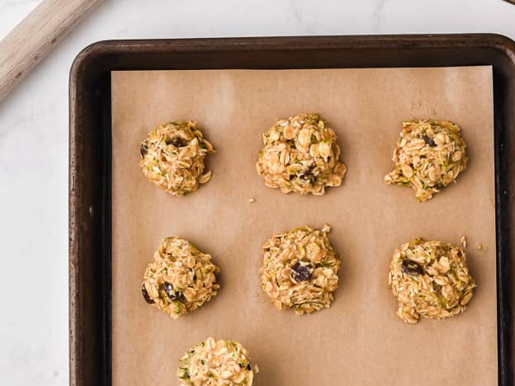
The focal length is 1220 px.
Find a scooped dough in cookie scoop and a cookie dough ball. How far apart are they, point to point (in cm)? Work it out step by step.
Scooped dough in cookie scoop: pixel (215, 376), depth ≈ 63.5 cm
Cookie dough ball: pixel (300, 270), depth ≈ 64.2 cm
Gap across the image ≈ 7.1 cm
Depth gap = 64.2 − 63.5 = 0.7 cm
Straight-line distance = √(gap across the image² + depth gap²) = √(7.1² + 0.7²) = 7.1 cm
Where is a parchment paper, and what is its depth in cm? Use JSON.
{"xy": [311, 369], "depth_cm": 65.6}
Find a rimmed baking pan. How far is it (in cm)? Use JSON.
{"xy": [101, 346], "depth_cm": 66.2}
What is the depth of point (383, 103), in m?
0.662
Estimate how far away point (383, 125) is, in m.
0.662
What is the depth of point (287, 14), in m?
0.684
